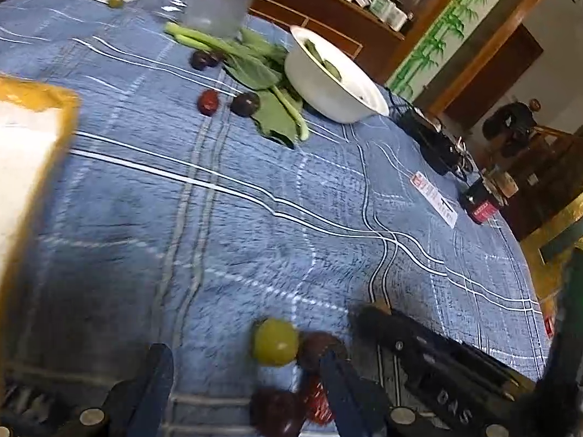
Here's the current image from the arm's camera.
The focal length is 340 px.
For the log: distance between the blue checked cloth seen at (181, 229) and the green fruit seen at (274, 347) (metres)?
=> 0.086 m
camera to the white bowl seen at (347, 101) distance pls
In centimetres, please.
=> 31.2 cm
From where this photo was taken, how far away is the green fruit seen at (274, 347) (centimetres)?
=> 16.7 cm
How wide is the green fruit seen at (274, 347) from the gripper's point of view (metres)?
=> 0.023 m
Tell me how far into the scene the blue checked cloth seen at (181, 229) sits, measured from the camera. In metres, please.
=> 0.193 m
